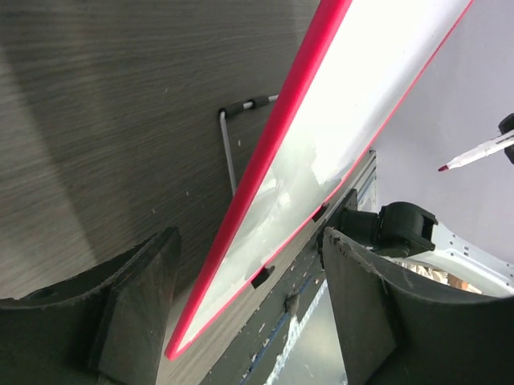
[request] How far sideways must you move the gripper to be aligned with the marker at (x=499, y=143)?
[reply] 18.5cm right, more or less.
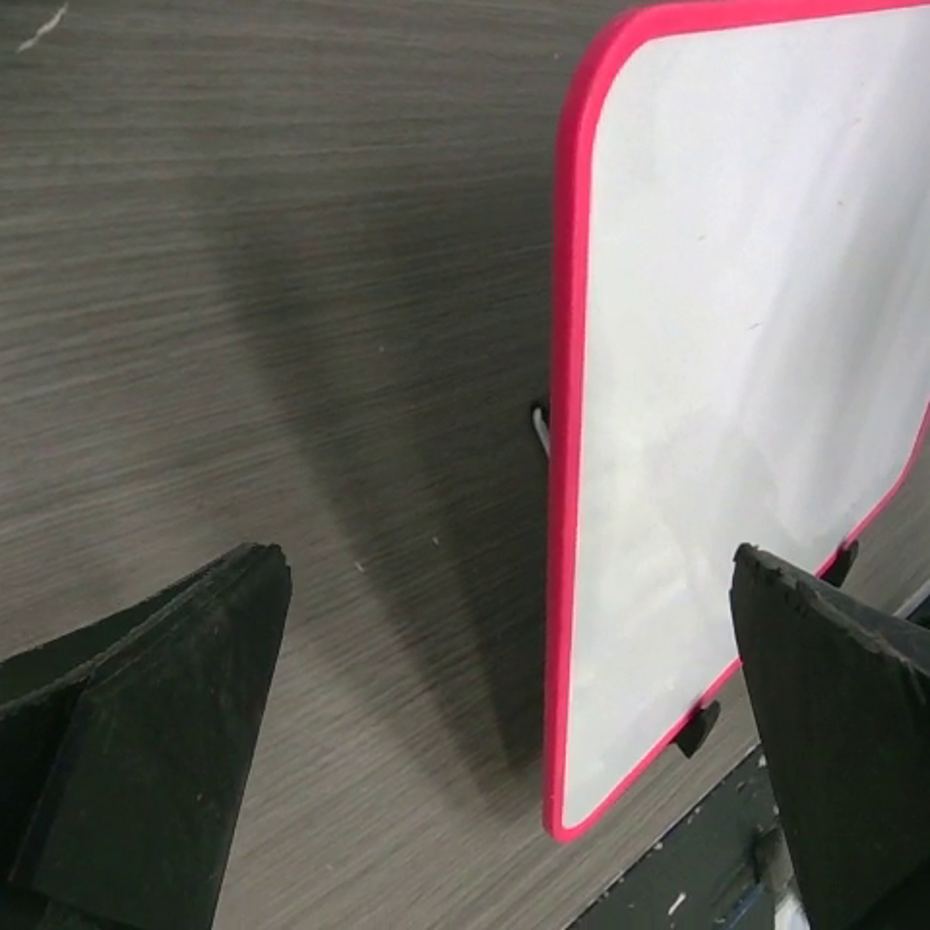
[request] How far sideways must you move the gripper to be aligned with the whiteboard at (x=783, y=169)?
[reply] 7.4cm right, more or less.
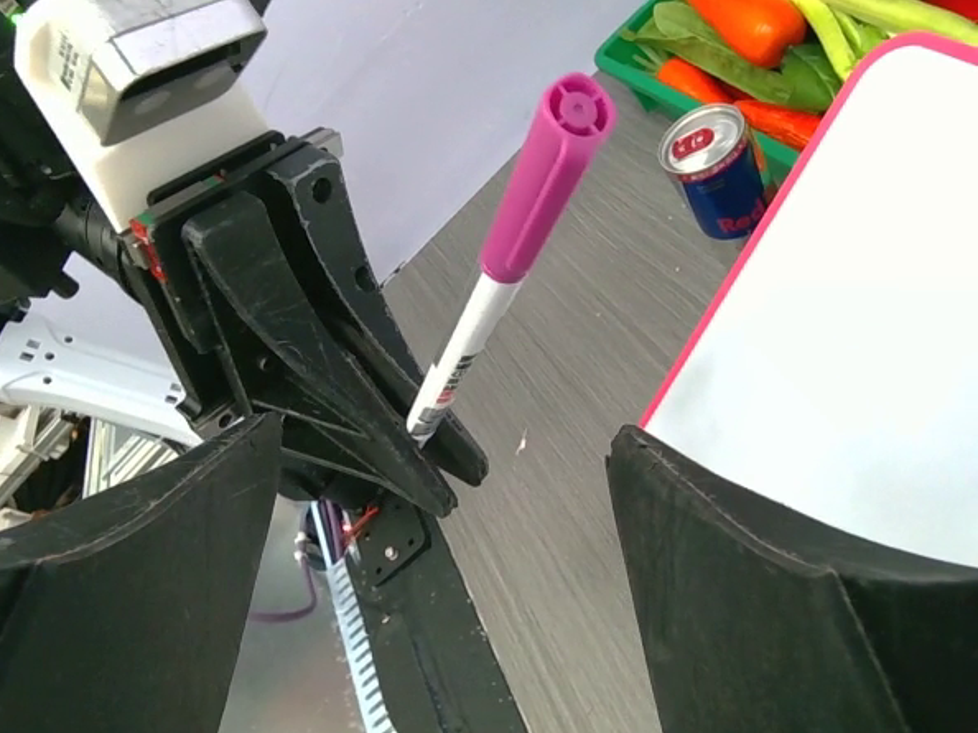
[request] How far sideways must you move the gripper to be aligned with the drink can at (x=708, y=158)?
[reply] 14.9cm right, more or less.
